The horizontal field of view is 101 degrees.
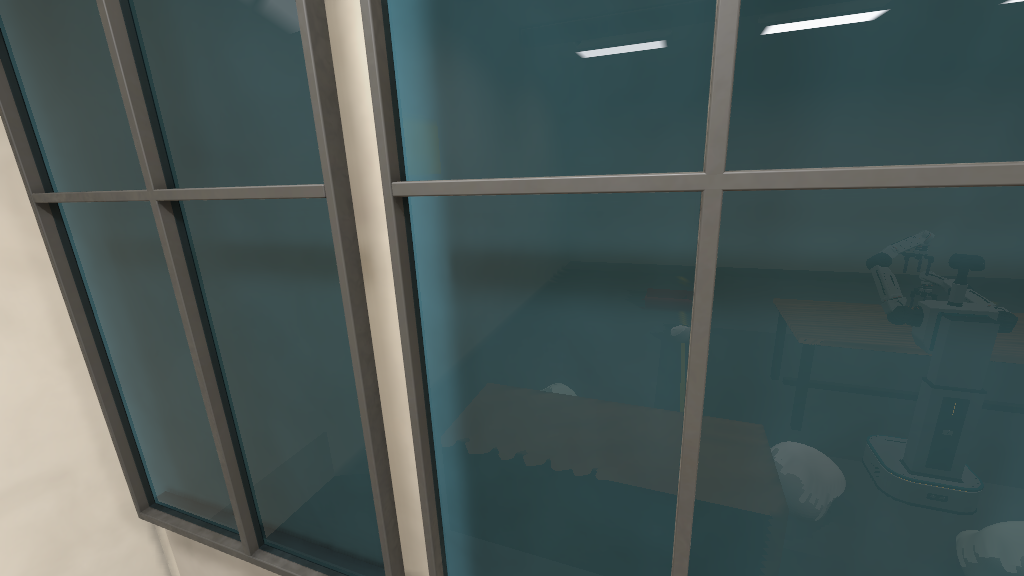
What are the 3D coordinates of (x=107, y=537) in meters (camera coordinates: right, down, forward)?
(-1.854, 1.143, 1.953)

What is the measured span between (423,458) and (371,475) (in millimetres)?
194

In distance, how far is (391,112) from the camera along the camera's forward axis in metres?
0.87

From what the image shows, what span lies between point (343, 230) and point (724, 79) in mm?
803

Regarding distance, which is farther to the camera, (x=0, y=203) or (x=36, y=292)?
(x=36, y=292)

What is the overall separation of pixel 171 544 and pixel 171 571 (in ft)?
1.18

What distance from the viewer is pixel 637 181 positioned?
0.71m

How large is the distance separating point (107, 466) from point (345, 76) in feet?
7.01

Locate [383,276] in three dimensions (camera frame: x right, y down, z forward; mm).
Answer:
(-361, -32, 1196)

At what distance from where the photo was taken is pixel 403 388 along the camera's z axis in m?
1.28

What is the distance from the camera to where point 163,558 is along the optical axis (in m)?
2.18

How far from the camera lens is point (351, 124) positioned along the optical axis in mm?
1100

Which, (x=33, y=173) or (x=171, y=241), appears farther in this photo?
(x=33, y=173)

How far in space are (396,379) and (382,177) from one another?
2.123 feet

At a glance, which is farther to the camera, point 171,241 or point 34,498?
point 34,498

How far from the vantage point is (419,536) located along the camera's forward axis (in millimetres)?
1439

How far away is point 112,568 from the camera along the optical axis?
1978 mm

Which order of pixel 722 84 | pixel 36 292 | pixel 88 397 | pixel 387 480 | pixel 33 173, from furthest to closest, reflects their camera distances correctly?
pixel 88 397 > pixel 36 292 > pixel 33 173 > pixel 387 480 > pixel 722 84

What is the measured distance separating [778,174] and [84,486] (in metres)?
2.78

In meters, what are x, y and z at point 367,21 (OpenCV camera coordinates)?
(-0.273, -0.504, 0.807)

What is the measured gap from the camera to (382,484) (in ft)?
3.86

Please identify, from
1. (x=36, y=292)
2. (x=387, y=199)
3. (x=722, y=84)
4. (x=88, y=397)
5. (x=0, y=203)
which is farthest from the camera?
(x=88, y=397)

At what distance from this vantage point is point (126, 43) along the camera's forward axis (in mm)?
1084
